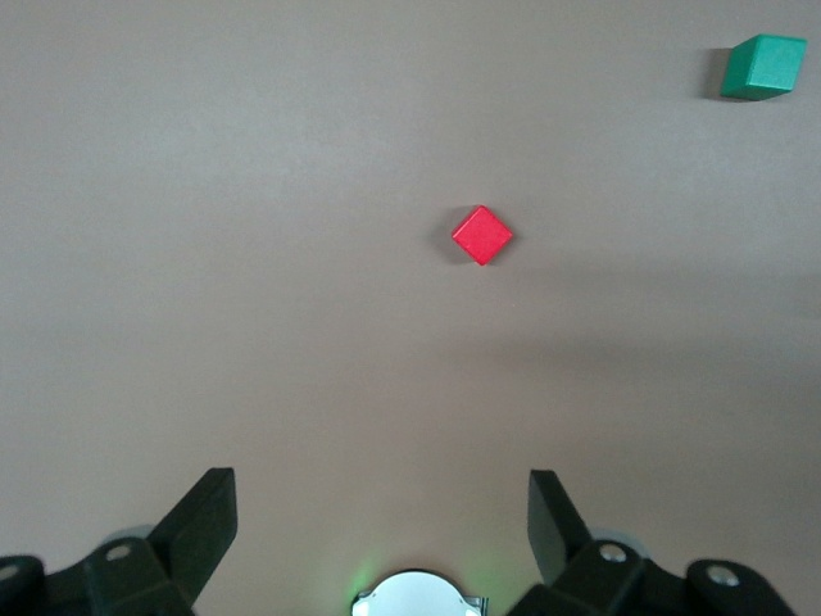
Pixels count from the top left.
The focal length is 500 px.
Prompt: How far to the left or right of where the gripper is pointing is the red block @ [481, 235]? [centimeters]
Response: right 8 centimeters

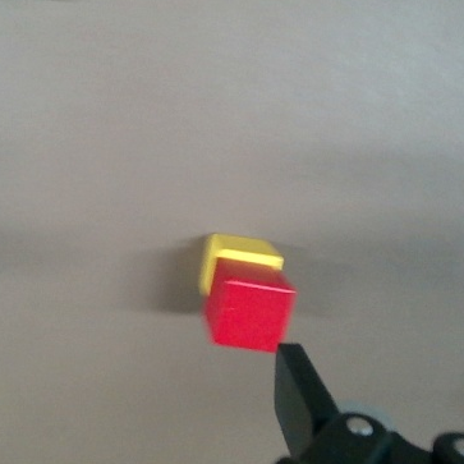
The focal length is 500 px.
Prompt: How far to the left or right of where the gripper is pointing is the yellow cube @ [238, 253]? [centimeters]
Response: right 7 centimeters

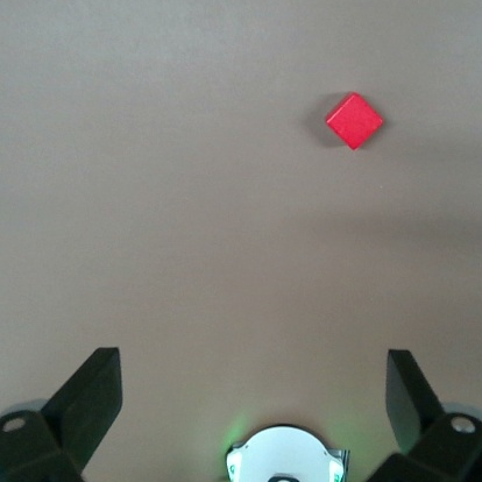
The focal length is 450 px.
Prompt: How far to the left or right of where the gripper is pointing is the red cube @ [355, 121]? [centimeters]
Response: right 10 centimeters

